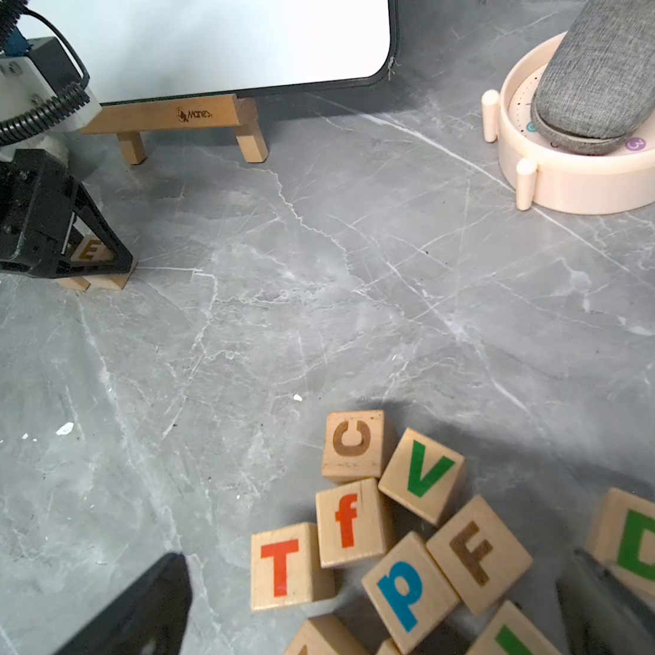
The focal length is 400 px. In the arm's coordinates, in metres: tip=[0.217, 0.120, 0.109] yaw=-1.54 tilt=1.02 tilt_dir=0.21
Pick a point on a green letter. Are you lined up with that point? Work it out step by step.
Green letter: pixel (639, 522)
Going straight down, the gripper lands at: (418, 585)
Error right in the image ≈ 0.084 m
Error up in the image ≈ 0.019 m
Image right, in the arm's axes = (cos(yaw), sin(yaw)) = (cos(-1.54), sin(-1.54)) = (0.031, -1.000)
Image up, in the arm's axes = (-sin(yaw), cos(yaw)) = (1.000, 0.031)
Move = error right × image right + error up × image up = 0.084 × (0.031, -1.000) + 0.019 × (1.000, 0.031) = (0.022, -0.083) m
New position = tip + move = (0.217, 0.120) + (0.022, -0.083) = (0.239, 0.037) m
Length of the move = √(0.022² + (-0.083)²) = 0.086 m
Lined up (within 0.02 m)? 0.086 ≥ 0.02, so no
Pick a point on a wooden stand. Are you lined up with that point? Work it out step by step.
Wooden stand: pixel (204, 112)
Going straight down, the gripper lands at: (418, 585)
Error right in the image ≈ -0.148 m
Error up in the image ≈ 0.314 m
Image right, in the arm's axes = (cos(yaw), sin(yaw)) = (cos(-1.54), sin(-1.54)) = (0.031, -1.000)
Image up, in the arm's axes = (-sin(yaw), cos(yaw)) = (1.000, 0.031)
Move = error right × image right + error up × image up = -0.148 × (0.031, -1.000) + 0.314 × (1.000, 0.031) = (0.309, 0.158) m
New position = tip + move = (0.217, 0.120) + (0.309, 0.158) = (0.526, 0.278) m
Length of the move = √(0.309² + 0.158²) = 0.347 m
Lined up (within 0.02 m)? 0.347 ≥ 0.02, so no
